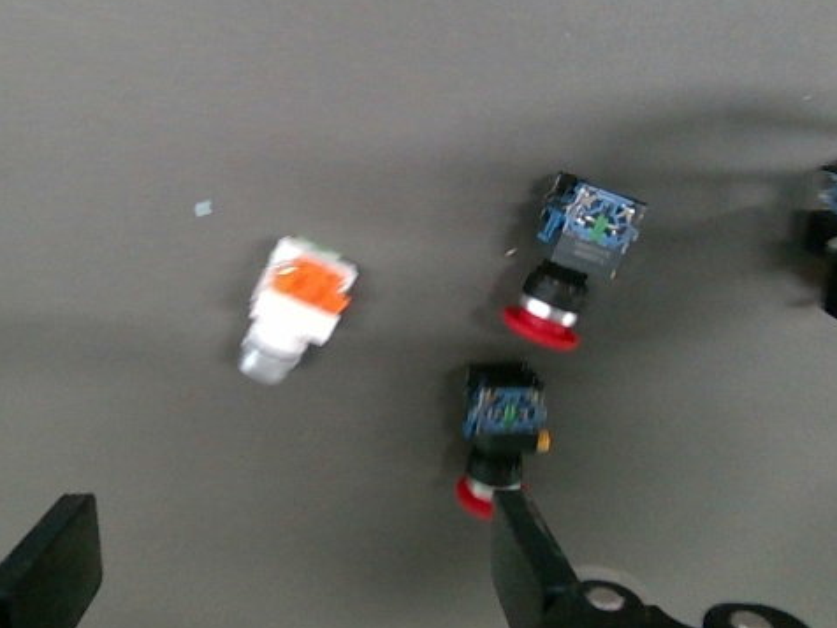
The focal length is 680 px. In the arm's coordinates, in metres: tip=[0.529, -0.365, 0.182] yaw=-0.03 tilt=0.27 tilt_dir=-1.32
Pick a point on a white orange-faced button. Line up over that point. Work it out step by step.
White orange-faced button: at (298, 305)
Where the gripper would land: (291, 306)
Error right in the picture ≈ 0.003 m
Error up in the picture ≈ 0.000 m
Picture right, in the arm's axes = (cos(yaw), sin(yaw)) = (cos(-0.03), sin(-0.03)) = (1.000, -0.030)
Picture up, in the arm's axes = (-sin(yaw), cos(yaw)) = (0.030, 1.000)
Move = error right * picture right + error up * picture up = 0.003 * (1.000, -0.030) + 0.000 * (0.030, 1.000) = (0.003, 0.000) m
Target = tip + move = (0.529, -0.365) + (0.003, 0.000) = (0.532, -0.365) m
Distance to move = sqrt(0.003^2 + 0.000^2) = 0.003 m
Already lined up (within 0.02 m)? 0.003 < 0.02, so yes
